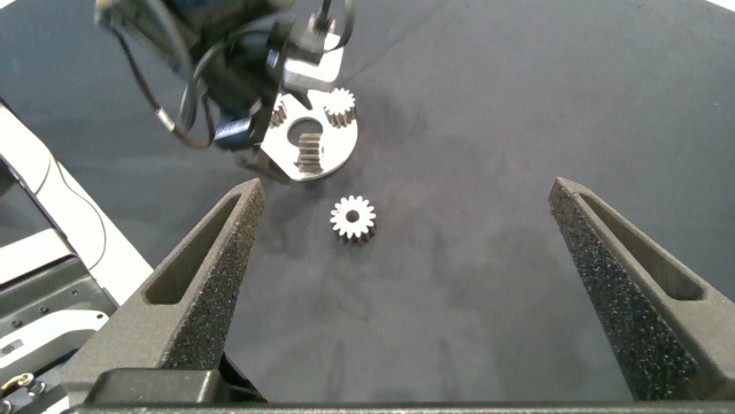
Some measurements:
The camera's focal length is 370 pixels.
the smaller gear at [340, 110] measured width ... 3.9 cm
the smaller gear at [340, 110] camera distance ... 46.3 cm
